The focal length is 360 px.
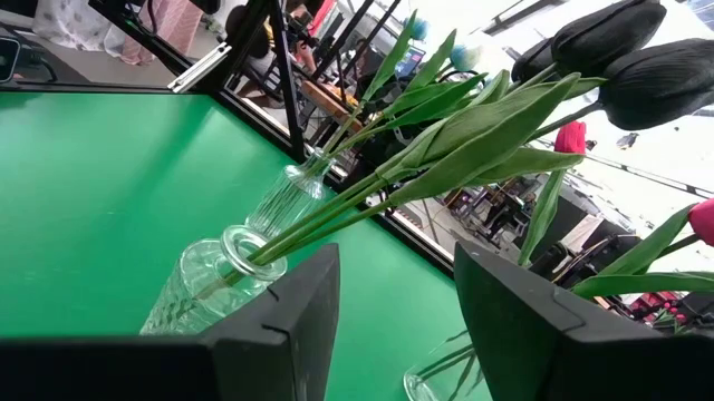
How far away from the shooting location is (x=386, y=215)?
2.702 feet

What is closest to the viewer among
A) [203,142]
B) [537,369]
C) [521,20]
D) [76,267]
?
[537,369]

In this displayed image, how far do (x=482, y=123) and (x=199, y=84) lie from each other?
0.75 m

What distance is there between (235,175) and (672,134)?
5.69 meters

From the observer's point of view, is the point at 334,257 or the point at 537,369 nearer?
the point at 537,369

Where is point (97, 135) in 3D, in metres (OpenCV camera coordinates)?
(-0.303, -0.074, 0.422)

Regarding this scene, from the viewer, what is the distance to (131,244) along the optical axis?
1.038 feet

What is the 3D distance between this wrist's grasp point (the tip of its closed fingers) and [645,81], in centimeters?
15.0

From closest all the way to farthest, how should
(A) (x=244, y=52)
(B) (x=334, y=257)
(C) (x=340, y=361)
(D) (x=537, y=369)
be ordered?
(D) (x=537, y=369)
(B) (x=334, y=257)
(C) (x=340, y=361)
(A) (x=244, y=52)

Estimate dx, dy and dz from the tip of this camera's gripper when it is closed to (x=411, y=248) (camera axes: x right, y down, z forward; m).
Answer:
(0.111, 0.092, 0.688)

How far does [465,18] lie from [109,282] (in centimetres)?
536.8

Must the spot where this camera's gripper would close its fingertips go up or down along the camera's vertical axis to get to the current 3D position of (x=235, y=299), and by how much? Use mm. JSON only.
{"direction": "down", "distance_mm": 47}

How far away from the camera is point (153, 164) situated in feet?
1.45

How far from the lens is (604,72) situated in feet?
0.58

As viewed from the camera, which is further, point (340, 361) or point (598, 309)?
point (340, 361)

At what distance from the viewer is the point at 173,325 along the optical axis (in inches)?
9.14

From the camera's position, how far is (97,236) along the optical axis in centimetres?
30.1

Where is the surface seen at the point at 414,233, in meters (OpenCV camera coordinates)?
(0.140, 0.083, 0.861)

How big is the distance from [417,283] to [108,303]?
50.0 centimetres

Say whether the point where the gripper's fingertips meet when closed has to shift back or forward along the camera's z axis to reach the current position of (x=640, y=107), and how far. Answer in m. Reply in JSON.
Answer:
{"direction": "forward", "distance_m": 0.057}

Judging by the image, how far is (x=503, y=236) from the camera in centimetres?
621.5

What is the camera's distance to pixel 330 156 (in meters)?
0.44

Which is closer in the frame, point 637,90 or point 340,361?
point 637,90

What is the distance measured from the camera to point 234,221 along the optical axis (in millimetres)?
446

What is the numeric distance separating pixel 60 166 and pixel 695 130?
19.108 feet

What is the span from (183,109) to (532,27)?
5.07 m

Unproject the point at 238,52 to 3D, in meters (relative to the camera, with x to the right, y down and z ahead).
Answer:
(-0.255, -0.317, 0.785)
